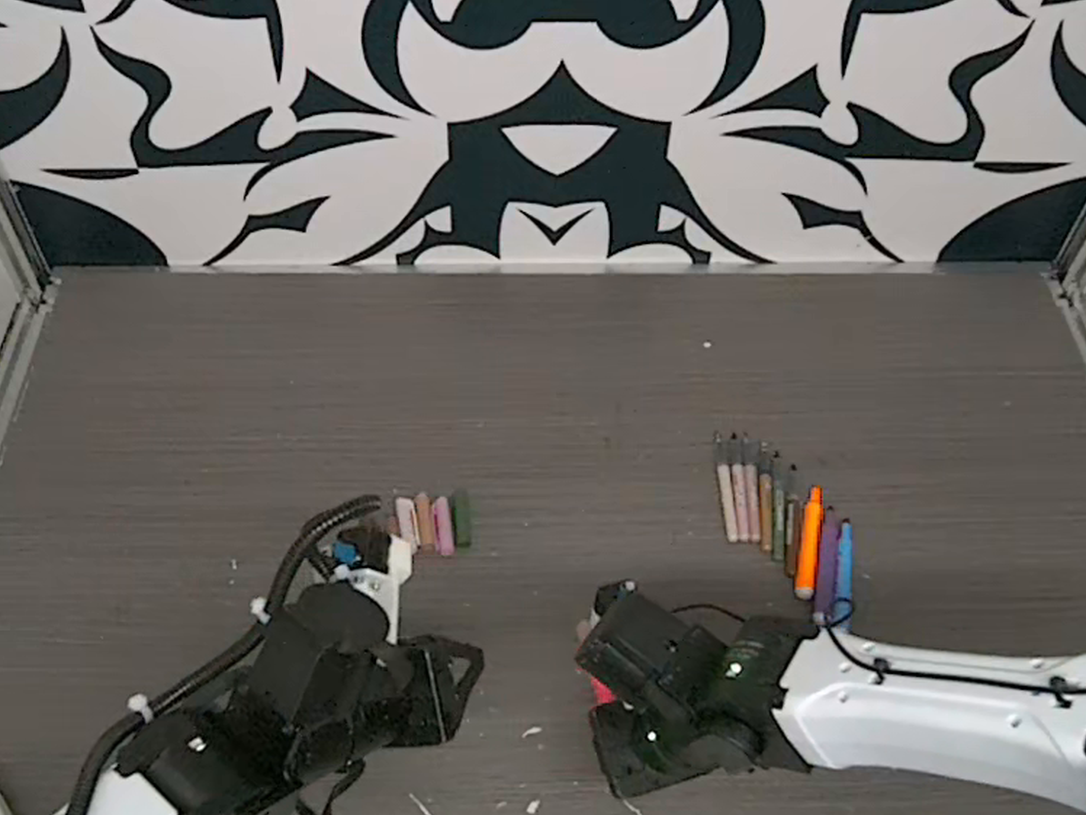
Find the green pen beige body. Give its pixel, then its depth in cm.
(723, 451), 107.9 cm
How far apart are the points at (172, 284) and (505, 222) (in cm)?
39.5
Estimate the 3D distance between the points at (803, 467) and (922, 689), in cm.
52.4
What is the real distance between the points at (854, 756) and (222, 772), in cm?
34.5
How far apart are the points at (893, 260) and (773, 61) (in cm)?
31.6
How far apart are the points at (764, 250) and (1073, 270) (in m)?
0.35
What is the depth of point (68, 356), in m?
1.20
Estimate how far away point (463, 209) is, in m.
1.22
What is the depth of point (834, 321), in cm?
121.9
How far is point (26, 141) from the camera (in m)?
1.15
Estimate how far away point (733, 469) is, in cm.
105.6
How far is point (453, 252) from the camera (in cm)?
124.8
